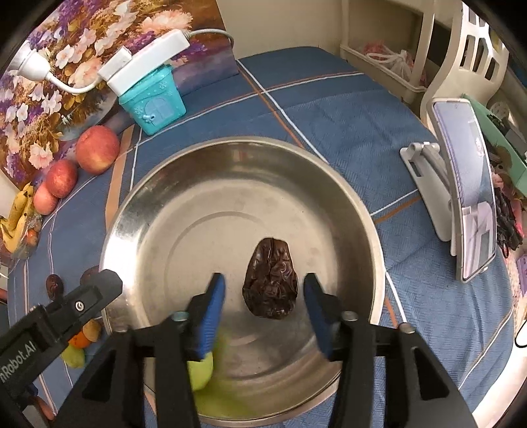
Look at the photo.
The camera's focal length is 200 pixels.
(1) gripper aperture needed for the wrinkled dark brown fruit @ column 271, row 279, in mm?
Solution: 32 millimetres
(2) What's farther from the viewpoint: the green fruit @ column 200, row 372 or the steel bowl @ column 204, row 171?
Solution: the steel bowl
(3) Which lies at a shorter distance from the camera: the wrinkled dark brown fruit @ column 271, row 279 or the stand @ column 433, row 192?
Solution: the wrinkled dark brown fruit
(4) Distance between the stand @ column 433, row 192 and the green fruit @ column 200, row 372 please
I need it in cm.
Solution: 25.1 centimetres
